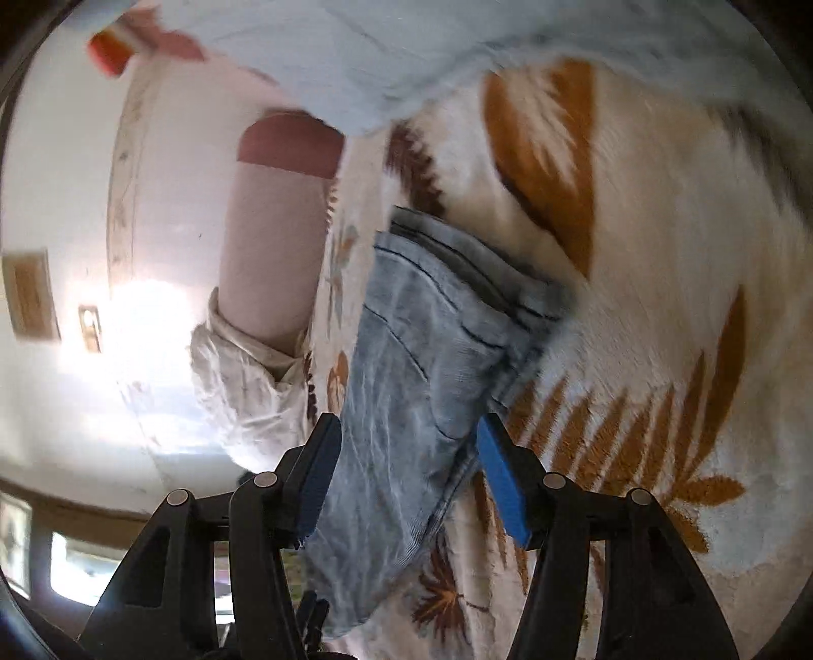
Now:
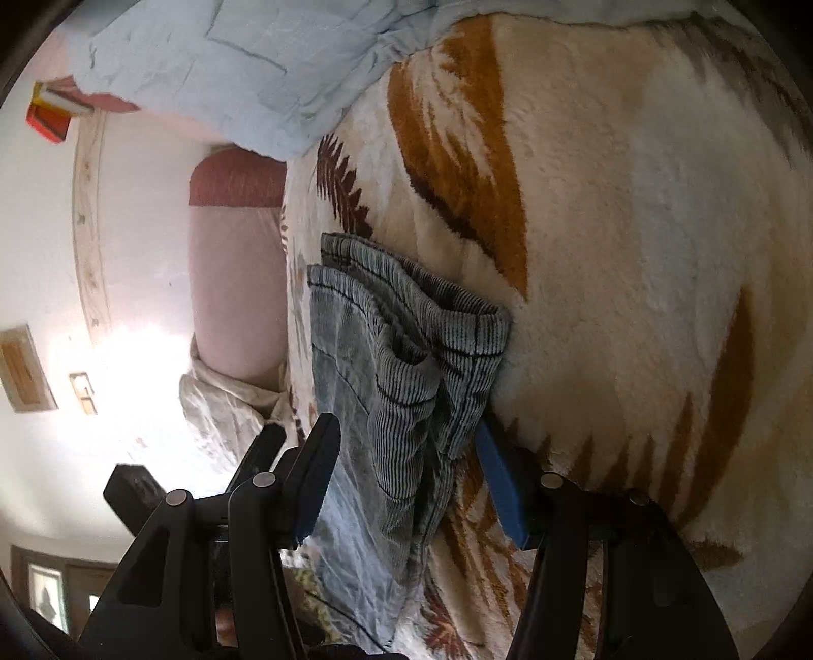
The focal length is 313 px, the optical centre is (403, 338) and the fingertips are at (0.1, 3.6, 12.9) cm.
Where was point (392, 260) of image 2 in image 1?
[468, 236]
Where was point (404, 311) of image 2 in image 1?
[477, 278]
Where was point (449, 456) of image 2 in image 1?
[503, 403]
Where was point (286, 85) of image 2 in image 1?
[380, 66]
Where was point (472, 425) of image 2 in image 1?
[529, 376]
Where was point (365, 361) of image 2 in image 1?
[423, 321]
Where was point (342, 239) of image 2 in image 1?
[413, 214]
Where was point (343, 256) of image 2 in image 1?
[411, 229]
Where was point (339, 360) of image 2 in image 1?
[394, 320]
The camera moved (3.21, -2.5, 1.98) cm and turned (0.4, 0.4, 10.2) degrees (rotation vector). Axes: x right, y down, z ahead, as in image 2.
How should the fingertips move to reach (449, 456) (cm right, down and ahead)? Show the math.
In image 1: (503, 403)
Lens distortion: small
Without the rotation = (503, 403) rotated by (-0.4, -0.4, -10.2) degrees = (511, 387)
Shift in y = 387 - 456 = -69 px
Pixels from centre = 387 - 338 = 49 px
Depth = (focal length × move down - pixels from centre × move ahead) / shift = (313 × (-2.5) - 49 × 1.98) / (-69) = (-782.5 - 97.02) / (-69) = -879.52 / (-69) = 12.7 cm
Right of the camera ≈ 2.0 cm
Down from the camera ≈ 5.1 cm
Offset = (right, down, depth) - fingertips = (2.0, 5.1, 12.7) - (0.1, 3.6, 12.9) = (1.9, 1.5, -0.2) cm
Between the fingers? maybe
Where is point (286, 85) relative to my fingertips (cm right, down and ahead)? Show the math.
In image 1: (380, 66)
Lens distortion: too large to triangulate
Estimated depth ≈ 17.8 cm
Right of the camera ≈ -9.5 cm
Down from the camera ≈ -20.7 cm
Offset = (right, down, depth) - fingertips = (-9.5, -20.7, 17.8) - (0.1, 3.6, 12.9) = (-9.6, -24.3, 4.9) cm
Between the fingers? no
